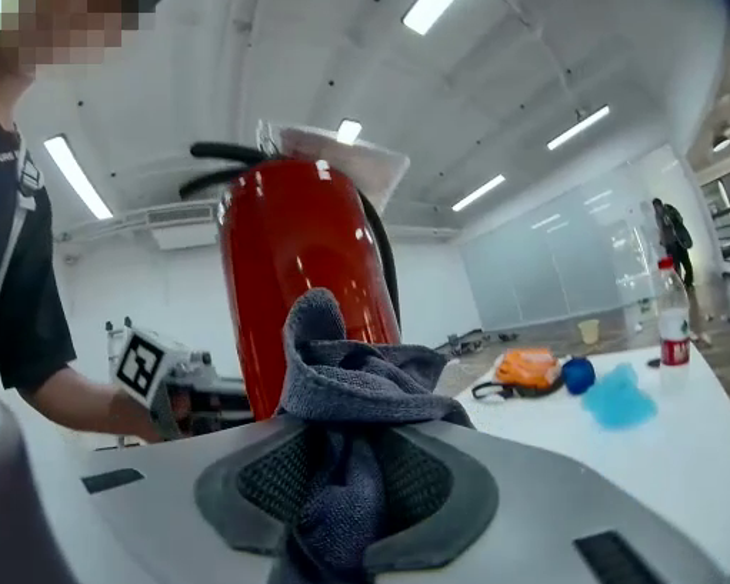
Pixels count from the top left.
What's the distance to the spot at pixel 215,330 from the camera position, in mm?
2796mm, roughly.
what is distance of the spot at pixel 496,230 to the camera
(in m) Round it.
About 4.45m from the camera.
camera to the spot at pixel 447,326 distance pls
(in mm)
Approximately 4706mm.
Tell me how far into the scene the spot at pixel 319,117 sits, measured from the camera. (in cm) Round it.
About 234cm from the camera.
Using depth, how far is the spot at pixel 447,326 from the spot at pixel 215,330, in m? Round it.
That's roughly 4.56m.
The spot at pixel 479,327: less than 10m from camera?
Yes.
